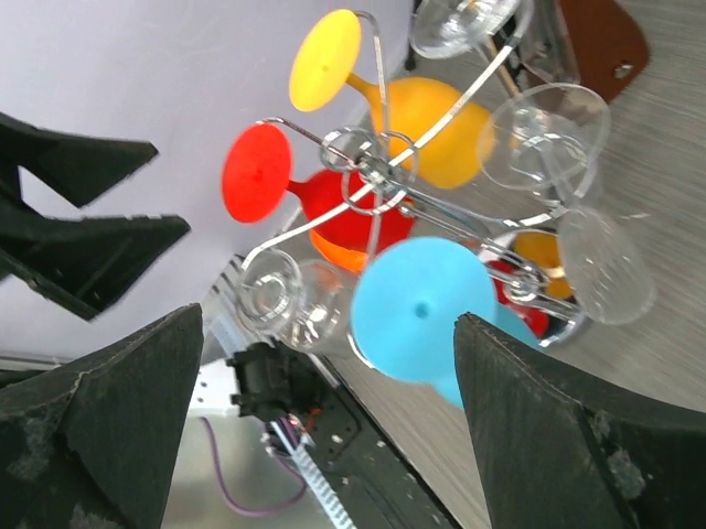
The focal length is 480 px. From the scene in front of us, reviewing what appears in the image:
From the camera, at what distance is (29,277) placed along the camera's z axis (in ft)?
0.825

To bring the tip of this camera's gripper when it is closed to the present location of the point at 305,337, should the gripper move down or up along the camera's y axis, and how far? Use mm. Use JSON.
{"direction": "down", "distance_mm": 33}

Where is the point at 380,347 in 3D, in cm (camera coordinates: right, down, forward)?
(1.3, 4.2, 24.4)

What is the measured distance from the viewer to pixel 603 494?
0.224 ft

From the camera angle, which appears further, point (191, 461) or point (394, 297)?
point (191, 461)

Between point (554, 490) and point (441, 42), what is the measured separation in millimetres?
251

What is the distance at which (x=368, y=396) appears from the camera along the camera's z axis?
0.639 m

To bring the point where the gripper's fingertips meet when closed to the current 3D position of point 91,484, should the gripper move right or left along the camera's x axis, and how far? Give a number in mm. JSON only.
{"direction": "left", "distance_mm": 37}

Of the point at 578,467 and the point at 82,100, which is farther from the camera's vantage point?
the point at 82,100

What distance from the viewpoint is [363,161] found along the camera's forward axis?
0.969ft

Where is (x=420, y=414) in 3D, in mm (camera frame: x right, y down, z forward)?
(83, 185, 589)

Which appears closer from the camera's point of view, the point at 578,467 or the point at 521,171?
the point at 578,467

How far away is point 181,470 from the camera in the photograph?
2.654ft

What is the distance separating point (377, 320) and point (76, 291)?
0.180 m

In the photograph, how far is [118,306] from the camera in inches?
31.70

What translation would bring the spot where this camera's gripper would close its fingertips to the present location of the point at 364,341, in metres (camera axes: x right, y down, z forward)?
(0.015, 0.022, 0.099)

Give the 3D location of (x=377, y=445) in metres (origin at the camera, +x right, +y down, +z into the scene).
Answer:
(0.031, 0.231, 0.606)

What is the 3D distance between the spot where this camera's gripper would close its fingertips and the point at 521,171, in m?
0.141

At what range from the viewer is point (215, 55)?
0.664m

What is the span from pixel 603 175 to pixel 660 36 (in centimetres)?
17.1

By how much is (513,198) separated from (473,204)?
0.051 m

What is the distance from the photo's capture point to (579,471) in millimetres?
75

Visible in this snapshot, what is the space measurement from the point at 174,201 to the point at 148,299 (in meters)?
0.198

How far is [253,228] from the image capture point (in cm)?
88.2

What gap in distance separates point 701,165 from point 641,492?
0.547 m

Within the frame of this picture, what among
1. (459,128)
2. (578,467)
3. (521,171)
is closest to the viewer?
(578,467)

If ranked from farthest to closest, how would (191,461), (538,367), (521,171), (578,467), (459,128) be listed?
(191,461)
(459,128)
(521,171)
(538,367)
(578,467)
